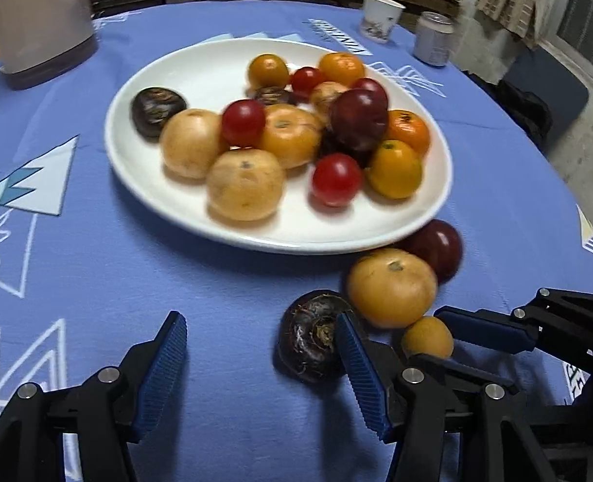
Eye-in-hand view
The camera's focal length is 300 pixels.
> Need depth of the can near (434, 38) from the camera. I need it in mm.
Close to 375 millimetres.
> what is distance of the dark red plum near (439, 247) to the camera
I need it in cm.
Roughly 15.3 centimetres.
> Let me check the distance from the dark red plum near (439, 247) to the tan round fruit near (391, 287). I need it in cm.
~4.5 centimetres
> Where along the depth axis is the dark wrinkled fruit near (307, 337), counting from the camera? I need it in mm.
Close to 127 millimetres.
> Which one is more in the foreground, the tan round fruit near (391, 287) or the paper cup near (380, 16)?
I'd say the tan round fruit.
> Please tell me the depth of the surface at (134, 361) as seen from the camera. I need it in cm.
7.7 centimetres or so.
